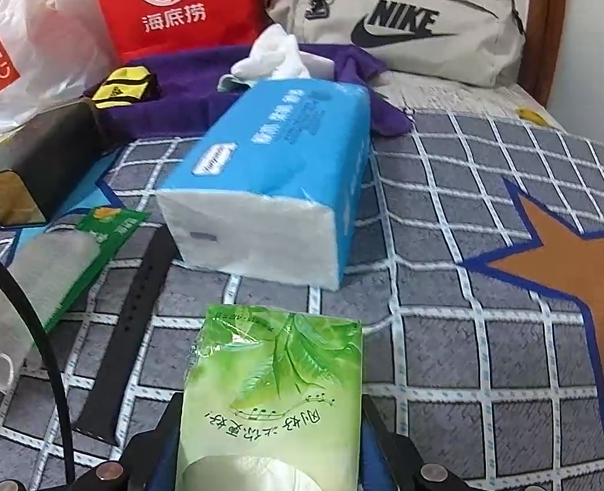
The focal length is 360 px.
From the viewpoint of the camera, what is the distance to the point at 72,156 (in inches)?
10.65

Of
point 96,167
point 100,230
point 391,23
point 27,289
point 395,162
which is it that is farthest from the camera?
point 391,23

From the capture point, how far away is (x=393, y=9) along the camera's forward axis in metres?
0.392

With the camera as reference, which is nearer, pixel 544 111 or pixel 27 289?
pixel 27 289

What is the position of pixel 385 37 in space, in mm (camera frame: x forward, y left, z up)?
(412, -112, 278)

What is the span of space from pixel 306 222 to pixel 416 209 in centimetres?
10.6

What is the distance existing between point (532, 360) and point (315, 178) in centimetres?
13.4

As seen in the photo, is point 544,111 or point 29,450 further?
point 544,111

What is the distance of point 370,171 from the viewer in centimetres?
25.6

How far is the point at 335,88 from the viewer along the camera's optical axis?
23.5 centimetres

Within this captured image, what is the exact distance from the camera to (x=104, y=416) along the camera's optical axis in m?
0.139

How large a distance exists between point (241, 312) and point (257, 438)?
0.042 meters

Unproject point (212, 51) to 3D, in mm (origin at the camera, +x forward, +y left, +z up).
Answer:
(445, 116, 277)

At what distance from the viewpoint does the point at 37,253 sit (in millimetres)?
181

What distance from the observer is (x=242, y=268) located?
7.43 inches

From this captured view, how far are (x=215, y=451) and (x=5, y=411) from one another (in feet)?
0.506

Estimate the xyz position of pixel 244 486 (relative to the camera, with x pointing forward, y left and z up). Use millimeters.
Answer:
(78, 14, -62)

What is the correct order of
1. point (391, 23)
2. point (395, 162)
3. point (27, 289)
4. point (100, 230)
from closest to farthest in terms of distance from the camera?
point (27, 289) → point (100, 230) → point (395, 162) → point (391, 23)

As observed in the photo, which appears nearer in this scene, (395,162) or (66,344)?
(66,344)

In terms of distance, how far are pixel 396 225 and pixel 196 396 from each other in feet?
0.523

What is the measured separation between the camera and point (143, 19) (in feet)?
1.401

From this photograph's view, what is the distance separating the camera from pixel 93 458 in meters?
0.124

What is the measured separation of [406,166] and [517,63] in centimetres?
41.6
